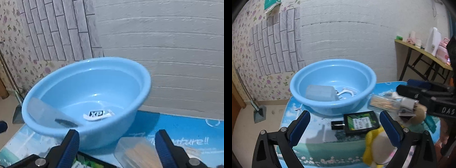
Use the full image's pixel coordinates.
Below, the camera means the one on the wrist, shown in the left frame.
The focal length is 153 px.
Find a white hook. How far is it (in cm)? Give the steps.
Location: (98, 115)
Opposite edges: (83, 117), (112, 113)
Size in the image = sqrt((112 - 83)**2 + (117 - 113)**2) = 29 px
Physical size ~ 6.6 cm
Depth = focal length * physical size / size in the image = 153 * 6.6 / 29 = 34.8 cm
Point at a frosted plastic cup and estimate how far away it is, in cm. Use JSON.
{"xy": [44, 111], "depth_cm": 20.6}
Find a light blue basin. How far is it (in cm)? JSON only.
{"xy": [136, 71], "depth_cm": 31.7}
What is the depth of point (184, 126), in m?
0.276
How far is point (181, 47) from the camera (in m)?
0.629
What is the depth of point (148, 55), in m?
0.718
